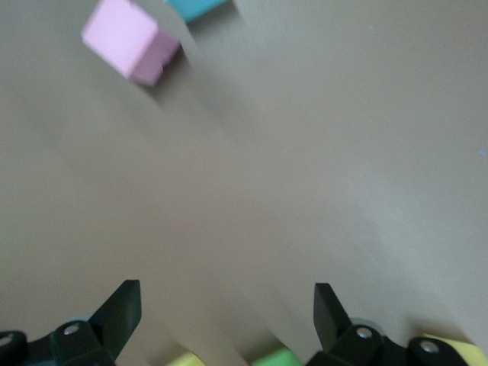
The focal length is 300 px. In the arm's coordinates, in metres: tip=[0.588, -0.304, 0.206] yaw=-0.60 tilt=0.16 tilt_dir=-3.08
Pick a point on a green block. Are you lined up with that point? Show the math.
Green block: at (284, 354)
Where the gripper would land: (259, 204)
Offset right in the picture: about 0.032 m
Offset up in the picture: about -0.215 m
Picture right, in the arm's axes = (cos(yaw), sin(yaw)) = (cos(-0.60), sin(-0.60)) = (0.825, -0.565)
Picture up, in the arm's axes = (-sin(yaw), cos(yaw)) = (0.565, 0.825)
Move = offset right * picture right + offset up * picture up = 0.032 * (0.825, -0.565) + (-0.215) * (0.565, 0.825) = (-0.095, -0.195) m
New position = tip + move = (0.588, -0.304) + (-0.095, -0.195) = (0.493, -0.499) m
Distance to move = sqrt((-0.095)^2 + (-0.195)^2) = 0.217 m
Lined up (within 0.02 m)? 0.217 >= 0.02, so no
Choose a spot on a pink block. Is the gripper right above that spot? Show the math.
Pink block: at (120, 32)
Where the gripper would land: (259, 204)
Offset right in the picture: about -0.130 m
Offset up in the picture: about 0.191 m
Picture right, in the arm's axes = (cos(yaw), sin(yaw)) = (cos(-0.60), sin(-0.60)) = (0.825, -0.565)
Picture up, in the arm's axes = (-sin(yaw), cos(yaw)) = (0.565, 0.825)
Move = offset right * picture right + offset up * picture up = -0.130 * (0.825, -0.565) + 0.191 * (0.565, 0.825) = (0.001, 0.231) m
New position = tip + move = (0.588, -0.304) + (0.001, 0.231) = (0.589, -0.073) m
Distance to move = sqrt(0.001^2 + 0.231^2) = 0.231 m
Lined up (within 0.02 m)? 0.231 >= 0.02, so no
